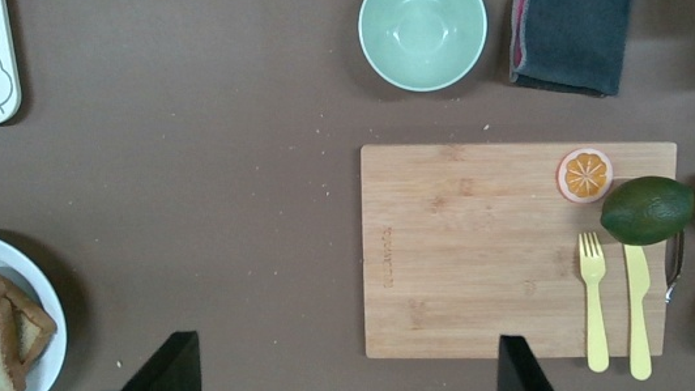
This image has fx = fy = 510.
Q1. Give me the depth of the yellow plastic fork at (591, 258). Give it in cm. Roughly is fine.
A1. About 53 centimetres

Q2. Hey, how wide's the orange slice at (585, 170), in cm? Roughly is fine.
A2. About 6 centimetres

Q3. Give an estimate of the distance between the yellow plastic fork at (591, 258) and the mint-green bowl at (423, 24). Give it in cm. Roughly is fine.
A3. About 30 centimetres

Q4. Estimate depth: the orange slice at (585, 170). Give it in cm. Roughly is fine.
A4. About 52 centimetres

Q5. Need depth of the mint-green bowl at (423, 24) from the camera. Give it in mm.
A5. About 510 millimetres

